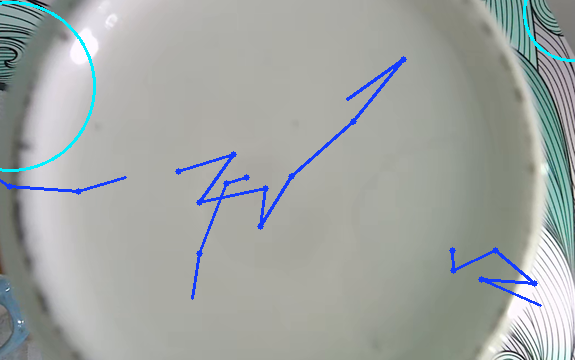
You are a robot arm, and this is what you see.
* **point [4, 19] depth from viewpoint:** 53.1 cm
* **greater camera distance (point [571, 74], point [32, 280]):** Point [571, 74]
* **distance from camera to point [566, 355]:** 69.8 cm
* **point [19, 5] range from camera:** 52.8 cm
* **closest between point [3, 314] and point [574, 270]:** Point [3, 314]
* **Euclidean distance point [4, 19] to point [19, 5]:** 2.8 cm
